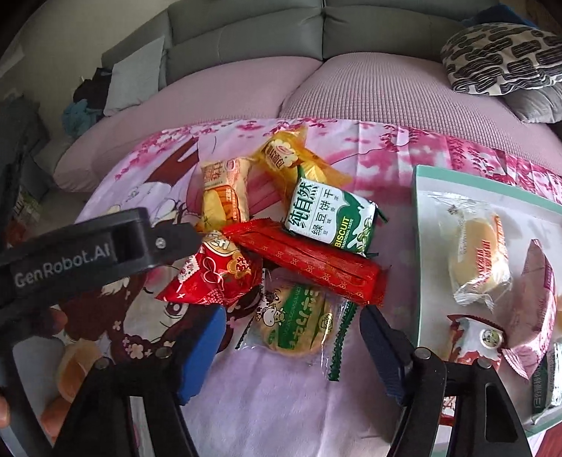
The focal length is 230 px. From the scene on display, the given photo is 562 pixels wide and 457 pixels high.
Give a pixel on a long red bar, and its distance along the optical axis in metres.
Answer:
(317, 265), 0.145 metres

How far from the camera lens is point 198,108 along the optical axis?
0.492 m

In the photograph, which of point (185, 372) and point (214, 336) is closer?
point (185, 372)

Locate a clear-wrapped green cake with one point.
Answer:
(296, 322)

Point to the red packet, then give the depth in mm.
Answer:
(211, 277), 147 mm

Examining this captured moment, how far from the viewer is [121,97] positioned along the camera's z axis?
2.782 feet

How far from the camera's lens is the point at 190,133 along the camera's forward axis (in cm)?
37.2

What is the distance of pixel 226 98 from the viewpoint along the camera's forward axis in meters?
0.490

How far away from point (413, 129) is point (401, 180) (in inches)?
5.33

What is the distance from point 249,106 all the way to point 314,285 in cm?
42.3

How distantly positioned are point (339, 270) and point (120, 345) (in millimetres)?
220

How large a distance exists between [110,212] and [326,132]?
1.099ft

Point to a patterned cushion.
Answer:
(508,55)

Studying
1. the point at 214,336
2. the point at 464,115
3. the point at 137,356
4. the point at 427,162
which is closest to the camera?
the point at 214,336

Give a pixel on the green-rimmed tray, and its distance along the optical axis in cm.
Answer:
(422, 249), 14.1 cm

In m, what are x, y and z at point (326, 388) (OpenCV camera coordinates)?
(0.030, 0.106, 0.125)

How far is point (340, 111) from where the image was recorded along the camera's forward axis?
13.57 inches

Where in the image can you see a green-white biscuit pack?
[332,217]

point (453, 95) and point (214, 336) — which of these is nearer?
point (214, 336)

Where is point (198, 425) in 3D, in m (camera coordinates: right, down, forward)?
(-0.065, 0.148, 0.119)

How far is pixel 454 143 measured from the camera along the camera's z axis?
23.9cm

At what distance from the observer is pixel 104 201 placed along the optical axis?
0.310 m

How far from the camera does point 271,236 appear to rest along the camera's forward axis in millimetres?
172
